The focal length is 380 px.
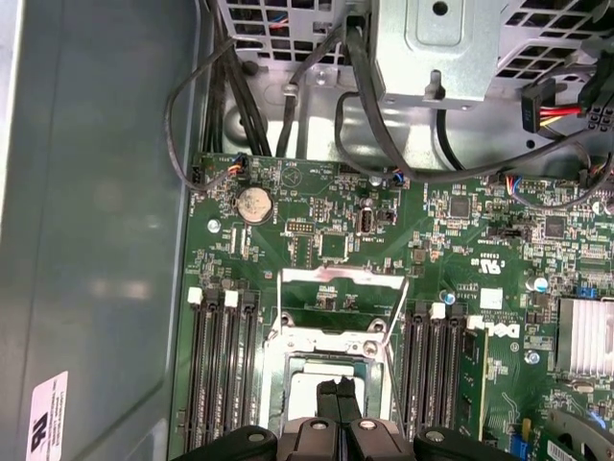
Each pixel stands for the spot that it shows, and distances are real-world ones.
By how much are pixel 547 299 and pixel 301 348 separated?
0.147 m

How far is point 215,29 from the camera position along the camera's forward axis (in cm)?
23.0

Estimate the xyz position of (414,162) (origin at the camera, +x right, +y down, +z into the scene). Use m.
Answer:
(0.070, -0.047, 0.243)

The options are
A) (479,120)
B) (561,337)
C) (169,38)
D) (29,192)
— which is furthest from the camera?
(479,120)

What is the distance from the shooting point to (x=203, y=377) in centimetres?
22.3

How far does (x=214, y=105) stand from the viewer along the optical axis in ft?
0.802

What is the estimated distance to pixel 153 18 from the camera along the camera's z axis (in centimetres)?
16.9

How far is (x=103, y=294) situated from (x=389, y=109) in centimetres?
19.5

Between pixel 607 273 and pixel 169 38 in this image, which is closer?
pixel 169 38

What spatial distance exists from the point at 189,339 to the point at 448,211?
0.172 meters

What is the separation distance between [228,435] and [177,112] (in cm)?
16.6

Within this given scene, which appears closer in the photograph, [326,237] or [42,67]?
[42,67]

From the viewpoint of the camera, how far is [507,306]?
0.226 m

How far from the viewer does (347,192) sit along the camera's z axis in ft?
0.751

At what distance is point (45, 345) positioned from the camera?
0.114m

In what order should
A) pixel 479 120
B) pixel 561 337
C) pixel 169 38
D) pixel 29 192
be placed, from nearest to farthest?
1. pixel 29 192
2. pixel 169 38
3. pixel 561 337
4. pixel 479 120

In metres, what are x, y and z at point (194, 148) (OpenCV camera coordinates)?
(-0.068, -0.054, 0.232)

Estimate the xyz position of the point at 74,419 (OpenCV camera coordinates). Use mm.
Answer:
(-81, 64, 131)

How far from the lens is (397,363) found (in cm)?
22.4

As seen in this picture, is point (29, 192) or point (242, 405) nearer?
point (29, 192)

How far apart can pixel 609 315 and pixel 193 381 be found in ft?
0.803

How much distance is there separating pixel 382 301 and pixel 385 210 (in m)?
0.054

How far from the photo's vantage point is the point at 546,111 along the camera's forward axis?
192 mm
